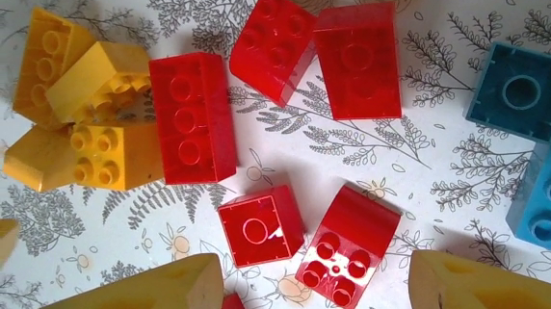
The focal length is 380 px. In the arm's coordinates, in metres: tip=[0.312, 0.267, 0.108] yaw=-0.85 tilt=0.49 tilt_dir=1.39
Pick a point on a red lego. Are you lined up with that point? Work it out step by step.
Red lego: at (352, 239)
Spot straight below the gripper: (374, 186)
Gap right in the image ~ -0.007 m
Gap up in the image ~ -0.020 m
Image right, in the arm's axes = (cos(yaw), sin(yaw)) = (cos(-0.85), sin(-0.85)) = (0.660, -0.751)
Image up, in the arm's axes = (-sin(yaw), cos(yaw)) = (0.751, 0.660)
Move = gap right * image right + gap up * image up = -0.007 * (0.660, -0.751) + (-0.020) * (0.751, 0.660) = (-0.020, -0.008) m
Goal = tip + move = (0.312, 0.267) + (-0.020, -0.008) = (0.292, 0.259) m
Distance to move = sqrt((-0.020)**2 + (-0.008)**2) = 0.022 m
Lined up (within 0.02 m)? 0.022 >= 0.02, so no
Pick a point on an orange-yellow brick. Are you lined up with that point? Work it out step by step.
Orange-yellow brick: at (103, 82)
Spot straight below the gripper: (374, 186)
Gap right in the image ~ -0.130 m
Gap up in the image ~ 0.054 m
Image right, in the arm's axes = (cos(yaw), sin(yaw)) = (cos(-0.85), sin(-0.85)) = (0.660, -0.751)
Image up, in the arm's axes = (-sin(yaw), cos(yaw)) = (0.751, 0.660)
Move = gap right * image right + gap up * image up = -0.130 * (0.660, -0.751) + 0.054 * (0.751, 0.660) = (-0.045, 0.133) m
Goal = tip + move = (0.312, 0.267) + (-0.045, 0.133) = (0.267, 0.400) m
Distance to move = sqrt((-0.045)**2 + 0.133**2) = 0.140 m
Lined up (within 0.02 m)? 0.140 >= 0.02, so no
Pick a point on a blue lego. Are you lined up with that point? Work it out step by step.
Blue lego: at (523, 91)
Spot straight below the gripper: (374, 186)
Gap right in the image ~ 0.060 m
Gap up in the image ~ 0.044 m
Image right, in the arm's axes = (cos(yaw), sin(yaw)) = (cos(-0.85), sin(-0.85)) = (0.660, -0.751)
Image up, in the arm's axes = (-sin(yaw), cos(yaw)) = (0.751, 0.660)
Move = gap right * image right + gap up * image up = 0.060 * (0.660, -0.751) + 0.044 * (0.751, 0.660) = (0.073, -0.016) m
Goal = tip + move = (0.312, 0.267) + (0.073, -0.016) = (0.385, 0.251) m
Distance to move = sqrt(0.073**2 + (-0.016)**2) = 0.075 m
Lined up (within 0.02 m)? 0.075 >= 0.02, so no
